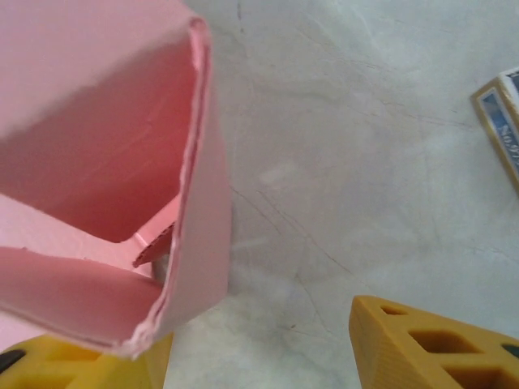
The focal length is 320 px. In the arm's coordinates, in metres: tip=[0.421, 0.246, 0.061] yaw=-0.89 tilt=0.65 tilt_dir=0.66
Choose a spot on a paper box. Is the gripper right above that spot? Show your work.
Paper box: pixel (496, 101)
Going straight down, the gripper lands at: (259, 297)
Gap right in the picture ≈ 0.102 m
Gap up in the picture ≈ 0.080 m
Picture right, in the arm's axes = (cos(yaw), sin(yaw)) = (cos(-0.89), sin(-0.89)) = (0.629, -0.777)
Picture up, in the arm's axes = (-sin(yaw), cos(yaw)) = (0.777, 0.629)
Move = gap right × picture right + gap up × picture up = 0.102 × (0.629, -0.777) + 0.080 × (0.777, 0.629) = (0.126, -0.029) m
New position = tip + move = (0.421, 0.246) + (0.126, -0.029) = (0.547, 0.217) m
Distance to move = √(0.126² + (-0.029)²) = 0.129 m
Lined up (within 0.02 m)? 0.129 ≥ 0.02, so no
